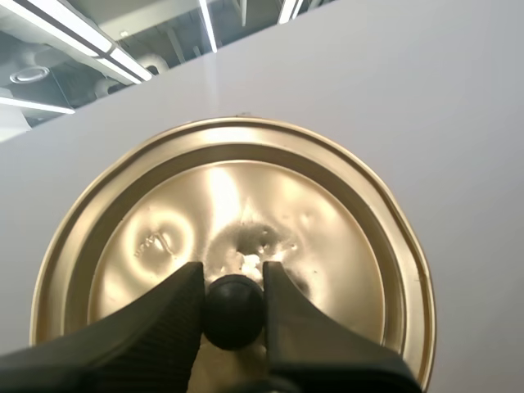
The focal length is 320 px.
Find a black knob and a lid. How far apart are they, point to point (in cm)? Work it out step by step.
Black knob: pixel (233, 307), depth ≈ 11.4 cm
Lid: pixel (232, 194), depth ≈ 14.7 cm
Gap in the image plane ≈ 4.1 cm
Depth gap = 14.7 - 11.4 = 3.3 cm
Total distance = √(gap in the image plane² + depth gap²) = √(4.1² + 3.3²) = 5.3 cm
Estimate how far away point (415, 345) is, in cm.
13.0
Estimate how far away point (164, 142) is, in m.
0.145
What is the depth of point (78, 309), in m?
0.137
